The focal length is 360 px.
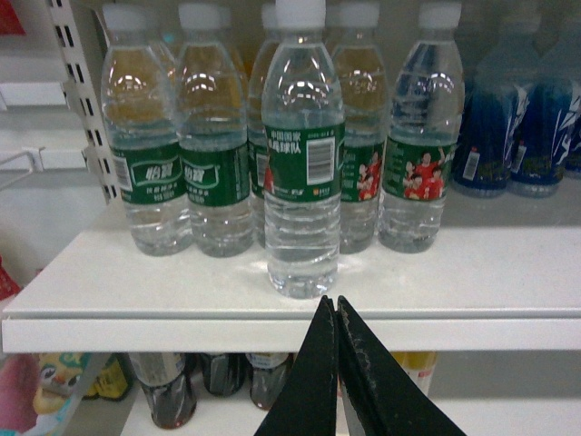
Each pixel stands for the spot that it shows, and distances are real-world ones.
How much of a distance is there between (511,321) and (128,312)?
325 mm

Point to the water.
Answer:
(302, 149)

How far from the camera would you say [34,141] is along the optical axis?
57.7 centimetres

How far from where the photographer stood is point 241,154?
1.085ft

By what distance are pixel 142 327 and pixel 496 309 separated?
0.985 feet

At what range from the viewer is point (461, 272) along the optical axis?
0.353 m

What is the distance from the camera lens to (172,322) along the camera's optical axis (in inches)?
11.94

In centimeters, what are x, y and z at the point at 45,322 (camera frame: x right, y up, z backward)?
(-21.2, -8.1, -30.5)

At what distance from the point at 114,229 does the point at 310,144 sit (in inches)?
11.64

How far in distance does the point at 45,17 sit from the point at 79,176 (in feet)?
0.771

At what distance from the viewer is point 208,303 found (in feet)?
1.036

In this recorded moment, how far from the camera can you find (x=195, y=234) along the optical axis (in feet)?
1.232

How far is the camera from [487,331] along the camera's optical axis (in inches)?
12.05

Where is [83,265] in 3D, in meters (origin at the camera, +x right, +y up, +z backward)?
(-0.215, -0.041, -0.366)

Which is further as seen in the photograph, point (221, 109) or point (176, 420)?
point (176, 420)

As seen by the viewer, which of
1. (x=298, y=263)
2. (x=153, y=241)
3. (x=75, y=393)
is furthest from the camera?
(x=75, y=393)

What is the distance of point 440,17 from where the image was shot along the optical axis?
28.6cm

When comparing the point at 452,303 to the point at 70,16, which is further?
the point at 70,16
